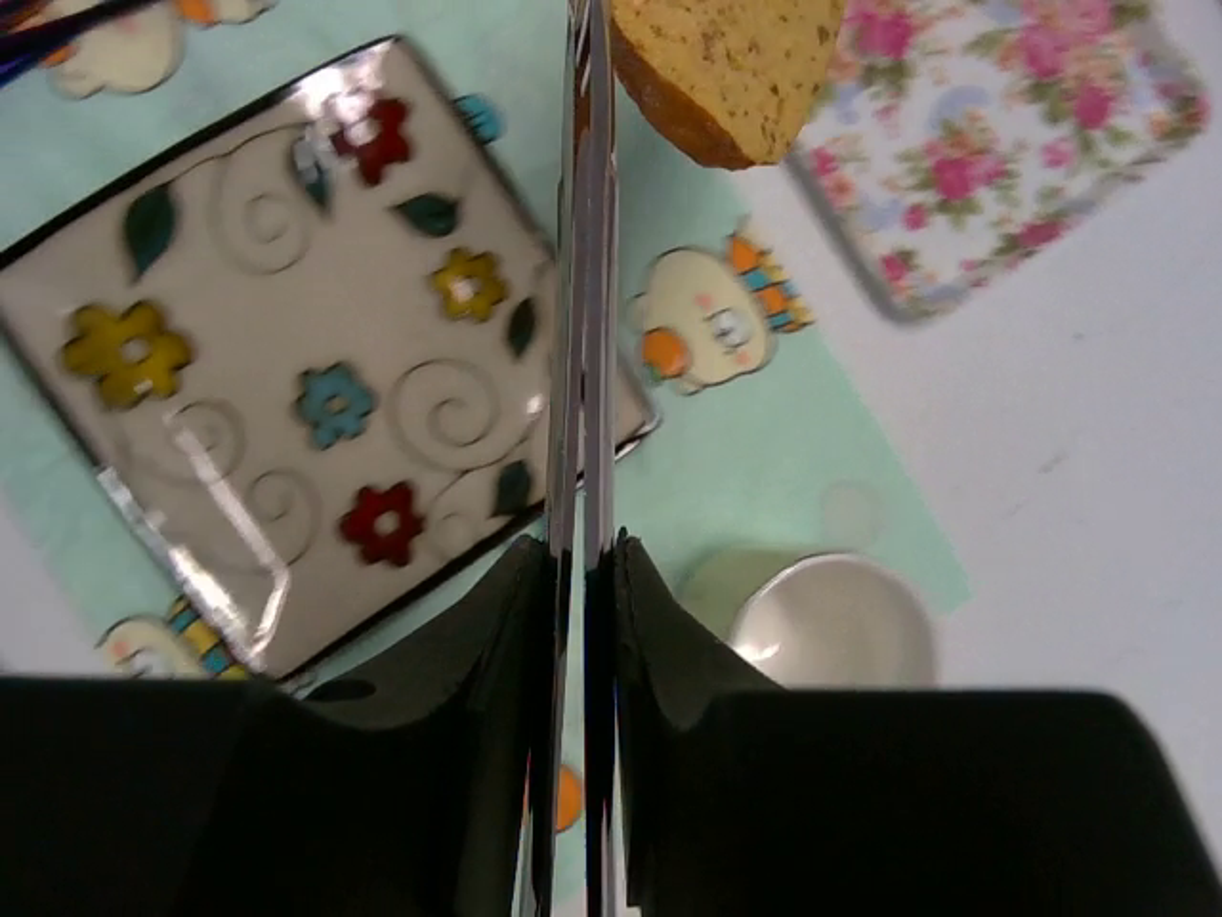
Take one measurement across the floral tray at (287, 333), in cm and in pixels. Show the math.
Actual size ≈ 21.3 cm
Opposite edges: (198, 137), (459, 566)
Apparent size = √((459 - 198)² + (566 - 137)²) = 502 px
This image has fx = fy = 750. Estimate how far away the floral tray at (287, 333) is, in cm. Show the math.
Depth = focal length × actual size / apparent size = 750 × 21.3 / 502 = 31.8 cm
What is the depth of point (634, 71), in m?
0.214
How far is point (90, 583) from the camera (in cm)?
32.3
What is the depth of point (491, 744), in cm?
7.5
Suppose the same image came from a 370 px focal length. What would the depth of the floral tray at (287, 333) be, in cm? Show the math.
Depth = focal length × actual size / apparent size = 370 × 21.3 / 502 = 15.7 cm
